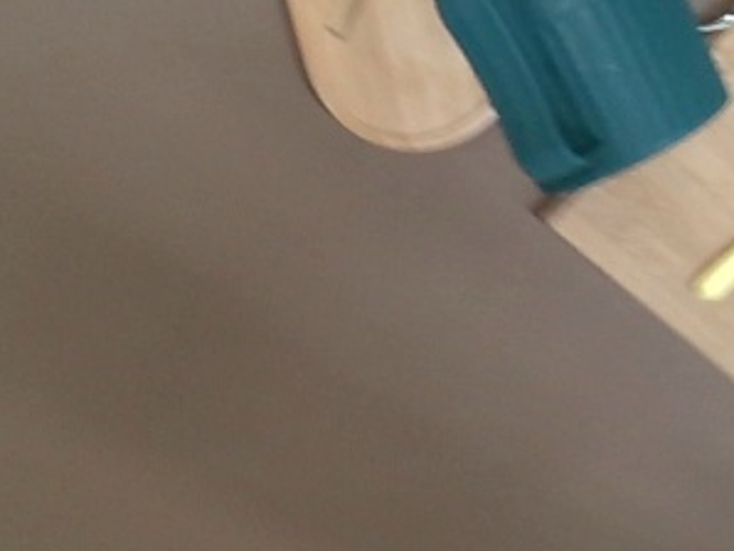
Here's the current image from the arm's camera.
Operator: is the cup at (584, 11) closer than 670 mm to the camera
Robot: Yes.
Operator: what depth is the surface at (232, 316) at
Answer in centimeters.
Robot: 63.2 cm.
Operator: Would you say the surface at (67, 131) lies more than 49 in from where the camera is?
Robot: No.
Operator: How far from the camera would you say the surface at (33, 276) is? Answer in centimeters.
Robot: 59.7 cm.
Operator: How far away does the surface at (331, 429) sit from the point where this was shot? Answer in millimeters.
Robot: 686 mm.
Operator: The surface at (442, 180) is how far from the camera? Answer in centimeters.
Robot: 61.5 cm.
